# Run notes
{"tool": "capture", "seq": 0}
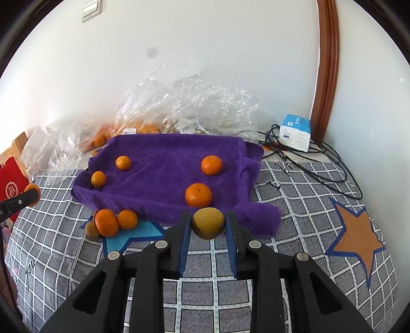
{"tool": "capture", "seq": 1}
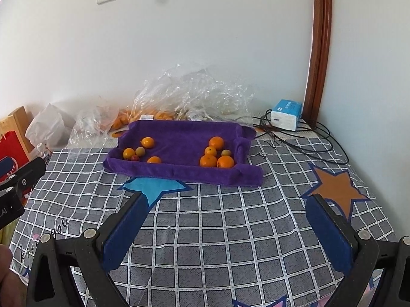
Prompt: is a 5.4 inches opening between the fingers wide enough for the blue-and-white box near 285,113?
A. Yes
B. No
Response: A

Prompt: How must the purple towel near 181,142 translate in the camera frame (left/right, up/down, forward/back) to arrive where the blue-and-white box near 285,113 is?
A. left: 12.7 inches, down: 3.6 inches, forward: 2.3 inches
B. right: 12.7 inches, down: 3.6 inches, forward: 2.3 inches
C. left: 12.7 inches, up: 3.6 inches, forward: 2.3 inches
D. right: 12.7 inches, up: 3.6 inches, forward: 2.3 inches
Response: D

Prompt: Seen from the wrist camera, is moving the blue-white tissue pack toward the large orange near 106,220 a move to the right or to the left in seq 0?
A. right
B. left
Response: B

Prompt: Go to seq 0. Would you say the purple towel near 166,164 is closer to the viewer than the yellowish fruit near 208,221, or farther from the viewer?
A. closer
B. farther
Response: B

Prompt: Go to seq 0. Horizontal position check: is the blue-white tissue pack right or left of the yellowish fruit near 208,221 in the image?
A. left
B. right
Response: B

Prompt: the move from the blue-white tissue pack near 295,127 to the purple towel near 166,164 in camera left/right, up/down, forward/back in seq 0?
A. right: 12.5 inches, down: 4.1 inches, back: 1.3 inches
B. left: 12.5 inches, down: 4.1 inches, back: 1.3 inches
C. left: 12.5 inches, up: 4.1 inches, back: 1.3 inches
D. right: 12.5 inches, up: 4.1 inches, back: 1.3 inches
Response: B

